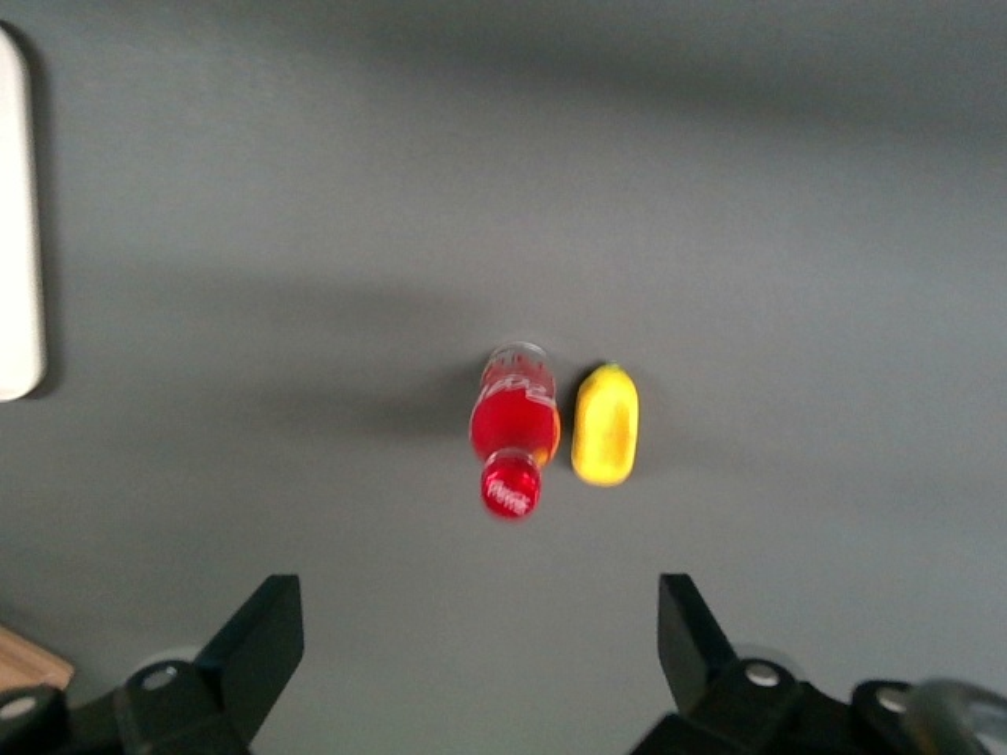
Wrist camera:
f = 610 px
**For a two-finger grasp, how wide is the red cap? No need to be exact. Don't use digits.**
Twenty-seven millimetres

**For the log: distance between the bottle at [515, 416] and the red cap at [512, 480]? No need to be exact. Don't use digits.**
Fifty-one millimetres

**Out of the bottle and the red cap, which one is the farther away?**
The bottle

